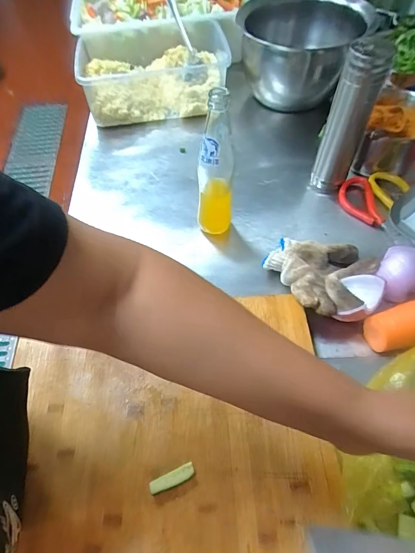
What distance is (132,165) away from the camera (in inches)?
28.57

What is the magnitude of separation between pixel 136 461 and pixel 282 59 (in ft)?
2.513

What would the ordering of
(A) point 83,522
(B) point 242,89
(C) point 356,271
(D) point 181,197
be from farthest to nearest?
(B) point 242,89 → (D) point 181,197 → (C) point 356,271 → (A) point 83,522

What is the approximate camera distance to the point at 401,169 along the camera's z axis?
711 millimetres

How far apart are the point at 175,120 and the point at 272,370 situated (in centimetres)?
72.2

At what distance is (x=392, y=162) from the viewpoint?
27.51 inches

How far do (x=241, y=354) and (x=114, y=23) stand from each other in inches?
35.14

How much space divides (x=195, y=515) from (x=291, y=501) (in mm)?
103

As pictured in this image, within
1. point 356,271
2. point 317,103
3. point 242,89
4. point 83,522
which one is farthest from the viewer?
point 242,89

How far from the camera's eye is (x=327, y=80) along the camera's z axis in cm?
73.6

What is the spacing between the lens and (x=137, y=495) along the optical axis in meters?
0.342

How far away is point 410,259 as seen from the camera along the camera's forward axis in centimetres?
51.6

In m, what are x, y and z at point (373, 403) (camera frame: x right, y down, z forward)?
(0.115, 0.090, 0.239)

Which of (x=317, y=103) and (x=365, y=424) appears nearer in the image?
(x=365, y=424)

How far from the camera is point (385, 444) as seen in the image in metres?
0.236

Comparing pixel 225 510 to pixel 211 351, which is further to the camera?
pixel 225 510

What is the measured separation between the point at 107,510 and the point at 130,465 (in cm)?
5.0

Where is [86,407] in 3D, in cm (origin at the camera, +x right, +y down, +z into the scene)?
(-15.0, 16.3, 39.8)

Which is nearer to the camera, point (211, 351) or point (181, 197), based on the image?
point (211, 351)

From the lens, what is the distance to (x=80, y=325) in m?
0.242

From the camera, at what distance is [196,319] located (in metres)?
0.250

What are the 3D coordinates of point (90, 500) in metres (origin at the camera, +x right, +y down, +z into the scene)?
(-0.127, 0.244, 0.335)

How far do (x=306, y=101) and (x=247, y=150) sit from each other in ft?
0.480
